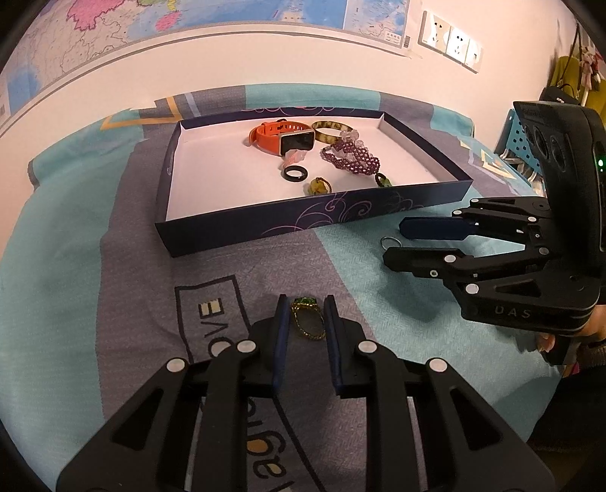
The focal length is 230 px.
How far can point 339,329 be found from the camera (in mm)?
90

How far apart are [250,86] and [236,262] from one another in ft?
0.99

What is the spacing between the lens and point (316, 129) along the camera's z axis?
0.949 feet

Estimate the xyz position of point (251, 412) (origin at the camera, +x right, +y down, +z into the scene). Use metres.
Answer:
(-0.026, 0.081, 0.089)

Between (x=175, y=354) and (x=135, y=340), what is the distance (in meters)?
0.03

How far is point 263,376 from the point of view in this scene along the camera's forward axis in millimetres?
70

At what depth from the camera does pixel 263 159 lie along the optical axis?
22.3cm

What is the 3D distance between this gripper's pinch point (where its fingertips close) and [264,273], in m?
0.03

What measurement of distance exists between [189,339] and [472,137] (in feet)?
2.26

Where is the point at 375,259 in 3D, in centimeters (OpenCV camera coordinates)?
(5.0, 1.1, 15.9)

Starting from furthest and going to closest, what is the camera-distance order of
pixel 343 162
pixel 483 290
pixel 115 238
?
pixel 343 162
pixel 115 238
pixel 483 290

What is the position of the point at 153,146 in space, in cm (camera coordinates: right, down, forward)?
(-19.3, -12.4, 23.1)

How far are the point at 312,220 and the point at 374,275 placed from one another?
0.187 ft

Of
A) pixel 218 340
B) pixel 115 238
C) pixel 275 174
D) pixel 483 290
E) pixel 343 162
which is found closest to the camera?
pixel 483 290

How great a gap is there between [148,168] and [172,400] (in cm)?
23.6

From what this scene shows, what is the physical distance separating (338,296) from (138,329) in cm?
12.4

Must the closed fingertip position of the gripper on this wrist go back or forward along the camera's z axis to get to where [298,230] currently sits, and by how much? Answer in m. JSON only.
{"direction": "forward", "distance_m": 0.038}

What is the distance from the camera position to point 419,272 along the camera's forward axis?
131mm

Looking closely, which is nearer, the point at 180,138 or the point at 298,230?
the point at 298,230

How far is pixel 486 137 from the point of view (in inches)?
22.78

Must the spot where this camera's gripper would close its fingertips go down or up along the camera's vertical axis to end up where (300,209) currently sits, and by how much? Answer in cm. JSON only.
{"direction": "up", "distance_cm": 5.7}

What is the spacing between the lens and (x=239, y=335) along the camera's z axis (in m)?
0.12

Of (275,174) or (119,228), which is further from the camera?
(275,174)

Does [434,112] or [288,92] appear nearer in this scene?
[288,92]

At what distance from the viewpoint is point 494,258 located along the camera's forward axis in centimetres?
9.4

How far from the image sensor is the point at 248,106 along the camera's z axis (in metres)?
0.31

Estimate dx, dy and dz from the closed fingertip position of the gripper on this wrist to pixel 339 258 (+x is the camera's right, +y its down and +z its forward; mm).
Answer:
(23, -25, 26)
